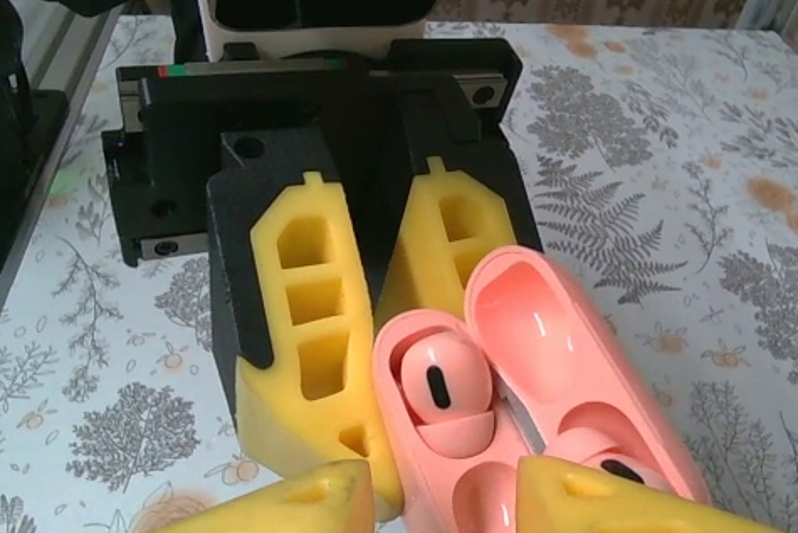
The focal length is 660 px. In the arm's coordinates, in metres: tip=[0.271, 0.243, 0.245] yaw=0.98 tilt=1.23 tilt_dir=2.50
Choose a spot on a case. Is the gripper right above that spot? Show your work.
Case: pixel (543, 325)
Spot straight below the gripper: (438, 515)
Error right in the picture ≈ 0.017 m
Error up in the picture ≈ 0.030 m
Picture right, in the arm's axes = (cos(yaw), sin(yaw)) = (cos(0.98), sin(0.98)) = (0.557, 0.830)
Picture up, in the arm's axes = (-sin(yaw), cos(yaw)) = (-0.830, 0.557)
Move = error right × picture right + error up × picture up = 0.017 × (0.557, 0.830) + 0.030 × (-0.830, 0.557) = (-0.015, 0.031) m
Target = tip + move = (0.271, 0.243) + (-0.015, 0.031) = (0.256, 0.274) m
Distance to move = √((-0.015)² + 0.031²) = 0.034 m
Lined up (within 0.02 m)? 0.034 ≥ 0.02, so no
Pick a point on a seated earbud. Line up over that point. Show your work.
Seated earbud: pixel (442, 380)
Spot straight below the gripper: (438, 515)
Error right in the picture ≈ 0.000 m
Error up in the picture ≈ 0.019 m
Picture right, in the arm's axes = (cos(yaw), sin(yaw)) = (cos(0.98), sin(0.98)) = (0.557, 0.830)
Picture up, in the arm's axes = (-sin(yaw), cos(yaw)) = (-0.830, 0.557)
Move = error right × picture right + error up × picture up = 0.000 × (0.557, 0.830) + 0.019 × (-0.830, 0.557) = (-0.016, 0.011) m
Target = tip + move = (0.271, 0.243) + (-0.016, 0.011) = (0.255, 0.254) m
Distance to move = √((-0.016)² + 0.011²) = 0.019 m
Lined up before the move (within 0.02 m)? 0.019 < 0.02, so yes
